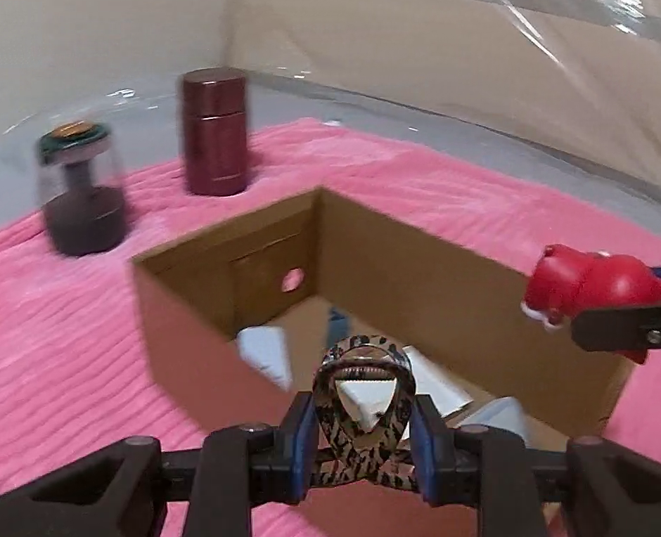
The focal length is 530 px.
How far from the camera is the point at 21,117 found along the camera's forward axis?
1.181m

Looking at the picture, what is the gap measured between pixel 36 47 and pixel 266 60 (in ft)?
2.307

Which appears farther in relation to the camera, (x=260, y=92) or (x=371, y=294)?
(x=260, y=92)

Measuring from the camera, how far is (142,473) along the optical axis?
0.272 ft

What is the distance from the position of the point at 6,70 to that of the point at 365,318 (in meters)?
1.184

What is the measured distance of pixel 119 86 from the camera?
4.251 feet

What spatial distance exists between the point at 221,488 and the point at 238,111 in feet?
2.479

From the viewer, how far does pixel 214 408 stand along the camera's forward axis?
14.38 inches

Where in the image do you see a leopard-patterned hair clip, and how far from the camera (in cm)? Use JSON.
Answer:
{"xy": [363, 395], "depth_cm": 14.6}

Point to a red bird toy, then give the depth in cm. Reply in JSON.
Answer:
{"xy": [591, 279], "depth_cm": 20.9}

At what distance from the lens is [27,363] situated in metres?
0.461

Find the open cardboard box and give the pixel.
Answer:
[212,311]

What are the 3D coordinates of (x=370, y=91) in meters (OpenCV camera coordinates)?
(0.101, -0.465, 1.327)

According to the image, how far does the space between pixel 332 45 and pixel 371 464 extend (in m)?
1.398

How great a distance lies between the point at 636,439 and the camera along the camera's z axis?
1.326 feet

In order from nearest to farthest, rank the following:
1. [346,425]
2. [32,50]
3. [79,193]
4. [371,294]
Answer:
[346,425] < [371,294] < [79,193] < [32,50]

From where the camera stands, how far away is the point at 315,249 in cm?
55.1

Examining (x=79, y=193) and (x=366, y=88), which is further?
(x=366, y=88)

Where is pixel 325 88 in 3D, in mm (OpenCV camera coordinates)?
(-20, -506, 1419)

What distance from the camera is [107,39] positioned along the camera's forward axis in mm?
1294
